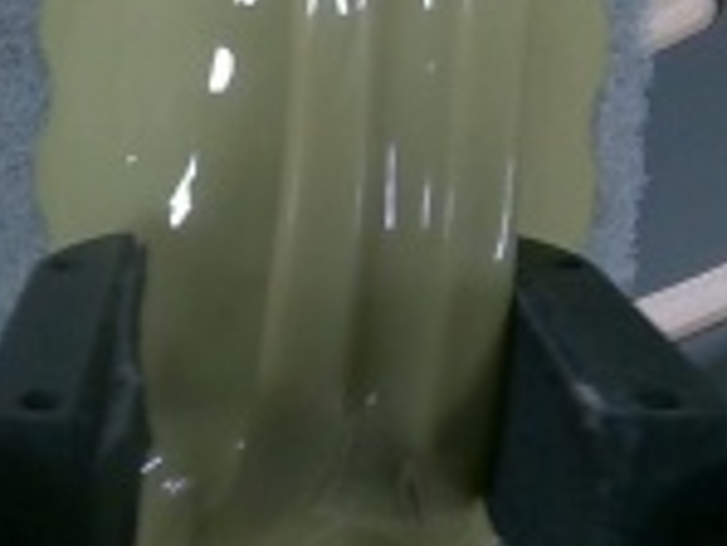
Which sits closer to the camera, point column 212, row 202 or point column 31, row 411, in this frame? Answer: Point column 31, row 411 sits closer.
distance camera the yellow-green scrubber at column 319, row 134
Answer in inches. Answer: It's about 3.5 inches away.
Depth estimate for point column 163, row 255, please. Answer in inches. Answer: Point column 163, row 255 sits about 3.8 inches away.
